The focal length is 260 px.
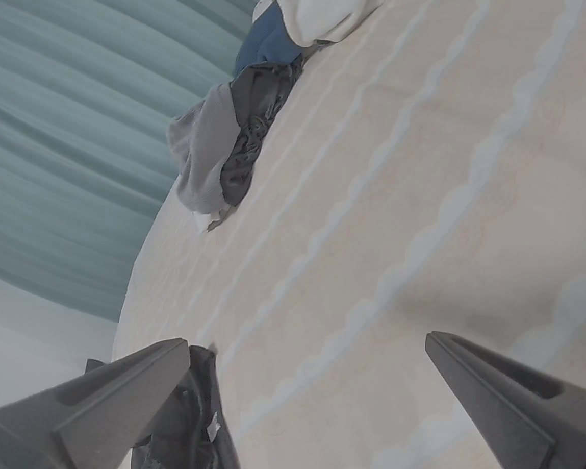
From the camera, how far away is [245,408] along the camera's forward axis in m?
0.209

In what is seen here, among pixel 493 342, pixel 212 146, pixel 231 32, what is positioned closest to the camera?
pixel 493 342

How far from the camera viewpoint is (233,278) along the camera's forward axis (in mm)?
314

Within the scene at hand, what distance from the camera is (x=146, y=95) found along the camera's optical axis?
4.247 feet

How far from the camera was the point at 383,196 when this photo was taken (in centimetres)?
17.3

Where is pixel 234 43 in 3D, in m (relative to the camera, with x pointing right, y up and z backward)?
(-0.335, 1.057, -1.242)

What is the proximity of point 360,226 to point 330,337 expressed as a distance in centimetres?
7.7

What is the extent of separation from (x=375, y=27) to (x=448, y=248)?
29.0 centimetres

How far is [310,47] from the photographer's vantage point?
0.376m

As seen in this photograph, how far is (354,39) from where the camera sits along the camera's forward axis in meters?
0.287

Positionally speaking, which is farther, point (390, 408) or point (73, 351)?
point (73, 351)

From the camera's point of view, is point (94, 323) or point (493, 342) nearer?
point (493, 342)

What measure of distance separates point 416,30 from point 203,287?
41.7 cm

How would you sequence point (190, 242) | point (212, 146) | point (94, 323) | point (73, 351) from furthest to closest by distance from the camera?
point (94, 323) > point (73, 351) > point (190, 242) > point (212, 146)

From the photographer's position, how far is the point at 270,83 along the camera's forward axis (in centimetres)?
39.8

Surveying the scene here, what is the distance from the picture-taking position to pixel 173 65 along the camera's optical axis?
1230 mm

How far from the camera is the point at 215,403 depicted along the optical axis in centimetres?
24.9

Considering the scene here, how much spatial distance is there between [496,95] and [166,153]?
175.8 centimetres

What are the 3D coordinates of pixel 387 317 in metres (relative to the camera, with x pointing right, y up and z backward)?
(0.052, -0.047, -0.140)

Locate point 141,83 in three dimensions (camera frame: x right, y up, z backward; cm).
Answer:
(-88.1, 83.9, -124.4)

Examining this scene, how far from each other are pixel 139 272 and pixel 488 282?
55.11 inches

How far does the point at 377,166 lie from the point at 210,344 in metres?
0.273

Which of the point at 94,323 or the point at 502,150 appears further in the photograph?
the point at 94,323
